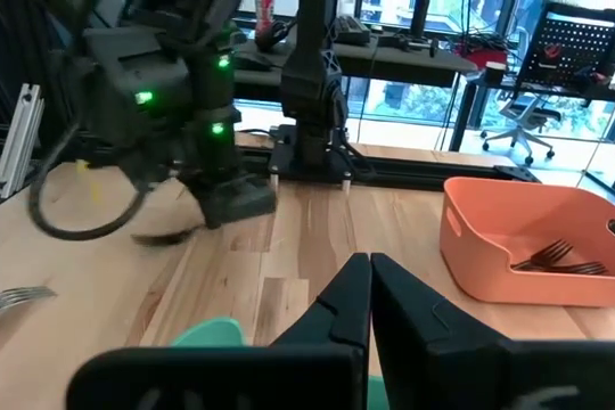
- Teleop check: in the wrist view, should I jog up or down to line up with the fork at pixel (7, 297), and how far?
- That's 11.7 centimetres down, gripper frame.
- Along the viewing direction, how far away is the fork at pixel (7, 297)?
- The depth is 29.4 centimetres.
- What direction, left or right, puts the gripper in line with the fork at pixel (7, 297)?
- I'm going with left.
